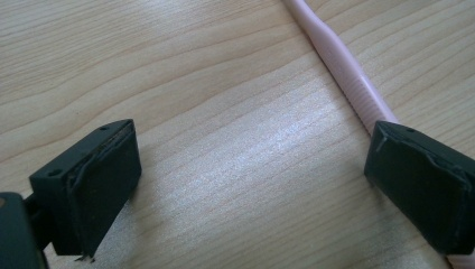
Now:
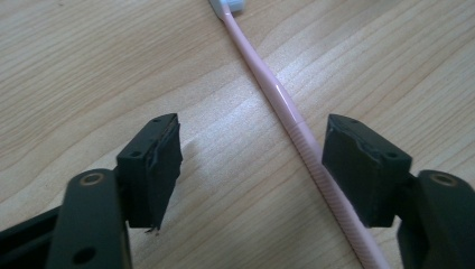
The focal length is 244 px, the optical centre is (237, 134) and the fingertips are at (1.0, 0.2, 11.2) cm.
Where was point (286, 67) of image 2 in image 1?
[354, 27]
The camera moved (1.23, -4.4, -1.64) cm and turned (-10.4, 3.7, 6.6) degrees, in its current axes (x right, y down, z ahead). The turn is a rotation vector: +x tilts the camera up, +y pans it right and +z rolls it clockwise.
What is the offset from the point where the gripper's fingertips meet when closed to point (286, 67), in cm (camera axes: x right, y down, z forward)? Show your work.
In image 1: (354, 27)
Lens distortion: small
With the camera's turn undone = (354, 27) rotated by (10.4, -3.7, -6.6) degrees = (330, -40)
Shift in y = -40 − 67 = -107 px
Pixels from centre = -40 − 134 = -174 px
Depth = (focal length × move down − pixels from centre × move ahead) / shift = (244 × (-4.4) − (-174) × (-1.64)) / (-107) = (-1073.6 − 285.36) / (-107) = -1358.96 / (-107) = 12.7 cm
Right of the camera = (x − centre x) × depth / focal length = (286 − 237) × 12.7 / 244 = 2.6 cm
Down from the camera = (y − centre y) × depth / focal length = (67 − 134) × 12.7 / 244 = -3.5 cm
Offset = (right, down, depth) − fingertips = (2.6, -3.5, 12.7) − (1.0, 0.2, 11.2) = (1.6, -3.7, 1.5) cm
Is that point where the fingertips would close? no
